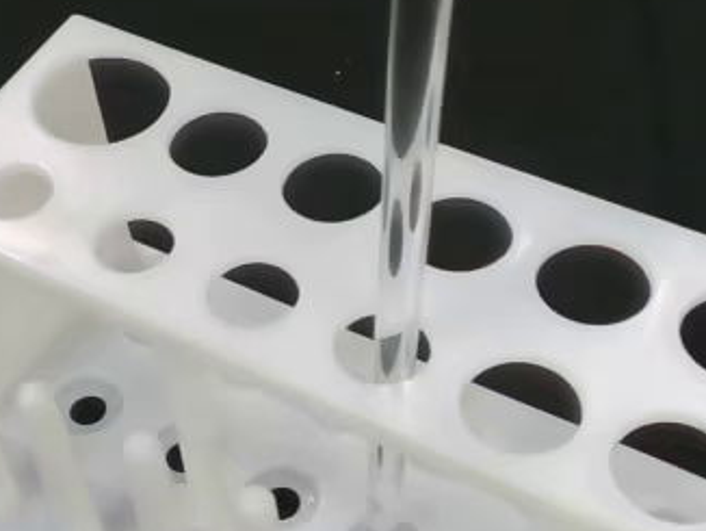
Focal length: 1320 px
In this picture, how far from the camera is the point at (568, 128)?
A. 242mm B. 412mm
B
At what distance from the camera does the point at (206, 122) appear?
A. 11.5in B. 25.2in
A
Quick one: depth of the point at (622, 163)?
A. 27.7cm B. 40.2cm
B
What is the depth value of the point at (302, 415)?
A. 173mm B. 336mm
B
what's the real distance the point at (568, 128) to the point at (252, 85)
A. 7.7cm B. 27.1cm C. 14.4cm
C
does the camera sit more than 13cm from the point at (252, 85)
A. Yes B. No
A
